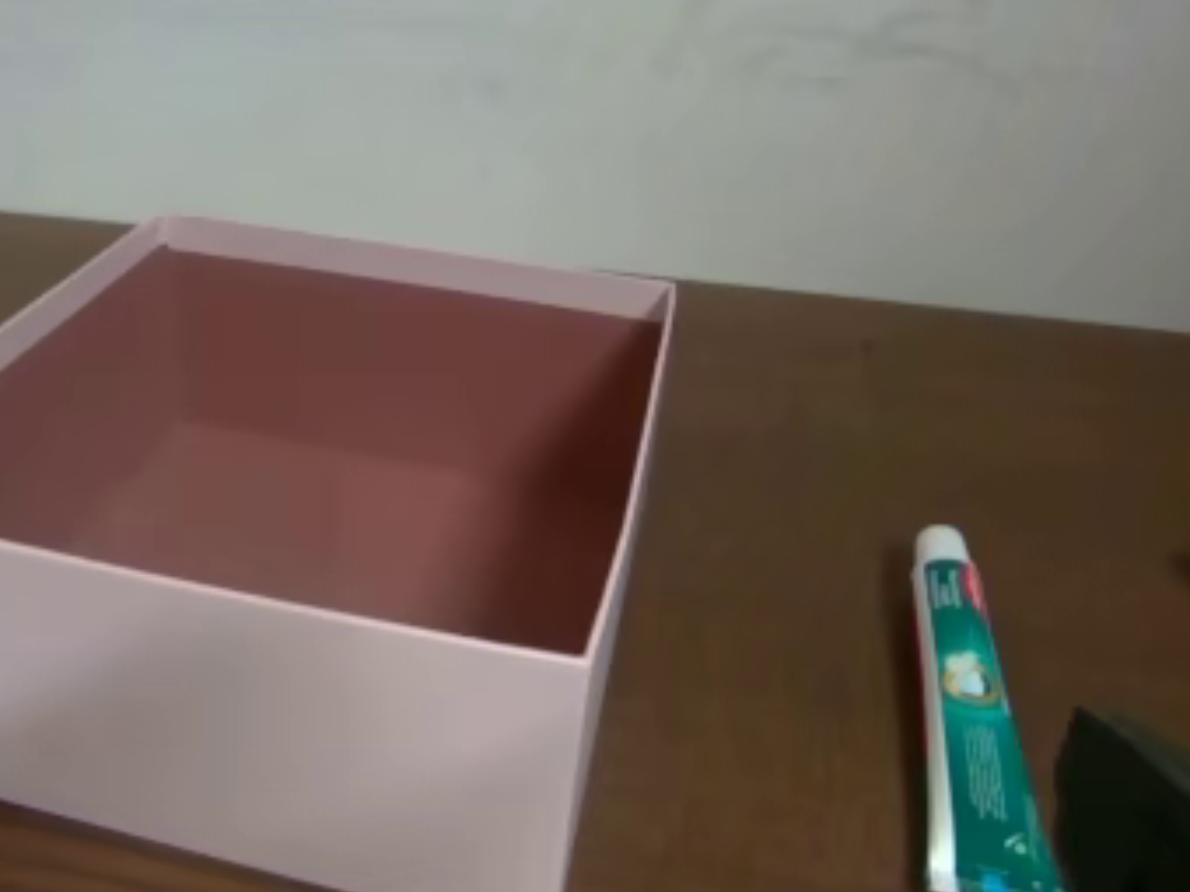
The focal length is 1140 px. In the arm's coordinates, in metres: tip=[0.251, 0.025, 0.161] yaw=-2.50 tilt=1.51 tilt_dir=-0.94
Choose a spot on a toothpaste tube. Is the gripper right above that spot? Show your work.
Toothpaste tube: pixel (995, 865)
Where the gripper would land: below the picture
Error right in the picture: about 0.144 m
Error up in the picture: about 0.124 m
Picture right, in the arm's axes = (cos(yaw), sin(yaw)) = (cos(-2.50), sin(-2.50)) = (-0.801, -0.598)
Picture up, in the arm's axes = (-sin(yaw), cos(yaw)) = (0.598, -0.801)
Move = error right * picture right + error up * picture up = 0.144 * (-0.801, -0.598) + 0.124 * (0.598, -0.801) = (-0.041, -0.185) m
Target = tip + move = (0.251, 0.025) + (-0.041, -0.185) = (0.210, -0.160) m
Distance to move = sqrt((-0.041)^2 + (-0.185)^2) = 0.189 m
Lined up (within 0.02 m)? 0.189 >= 0.02, so no
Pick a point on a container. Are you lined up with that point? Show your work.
Container: pixel (218, 543)
Where the gripper would land: below the picture
Error right in the picture: about -0.076 m
Error up in the picture: about 0.256 m
Picture right, in the arm's axes = (cos(yaw), sin(yaw)) = (cos(-2.50), sin(-2.50)) = (-0.801, -0.598)
Picture up, in the arm's axes = (-sin(yaw), cos(yaw)) = (0.598, -0.801)
Move = error right * picture right + error up * picture up = -0.076 * (-0.801, -0.598) + 0.256 * (0.598, -0.801) = (0.214, -0.160) m
Target = tip + move = (0.251, 0.025) + (0.214, -0.160) = (0.465, -0.135) m
Distance to move = sqrt(0.214^2 + (-0.160)^2) = 0.267 m
Lined up (within 0.02 m)? 0.267 >= 0.02, so no
